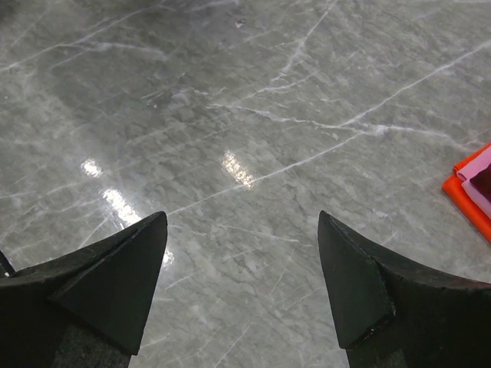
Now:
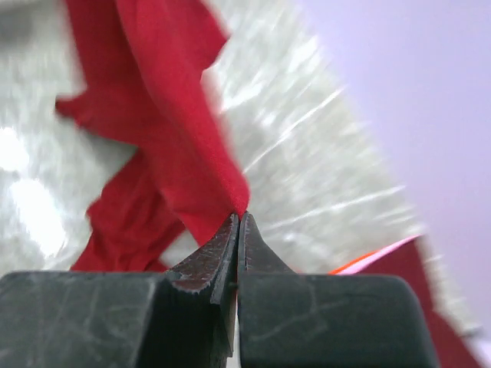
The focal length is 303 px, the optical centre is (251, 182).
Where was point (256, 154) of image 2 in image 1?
[294, 45]
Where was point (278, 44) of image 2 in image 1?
out of view
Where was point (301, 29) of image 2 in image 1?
out of view
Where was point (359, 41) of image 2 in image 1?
out of view
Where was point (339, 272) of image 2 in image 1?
[471, 162]
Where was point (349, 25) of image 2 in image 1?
out of view
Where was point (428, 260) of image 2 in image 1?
out of view
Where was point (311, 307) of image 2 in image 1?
on the gripper
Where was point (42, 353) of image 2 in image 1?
on the gripper
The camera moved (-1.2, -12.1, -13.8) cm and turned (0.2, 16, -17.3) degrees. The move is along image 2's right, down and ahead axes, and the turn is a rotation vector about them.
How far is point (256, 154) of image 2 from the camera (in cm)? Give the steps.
Match in image 1: (294, 45)
Lens distortion: small
Corrected for the turn = (294, 45) rotated by (-0.2, -16, 17.3) degrees = (248, 55)
Parallax in y = 55 - 154 = -99 px
Pixels from centre = 55 - 182 = -127 px
Depth = (focal length * move down - pixels from centre * move ahead) / parallax = (303 * (-12.1) - (-127) * (-13.8)) / (-99) = (-3666.3 - 1752.6) / (-99) = -5418.9 / (-99) = 54.7 cm
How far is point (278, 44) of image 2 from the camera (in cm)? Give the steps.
Match in image 1: out of view, so can't triangulate
Estimated depth: about 60.0 cm
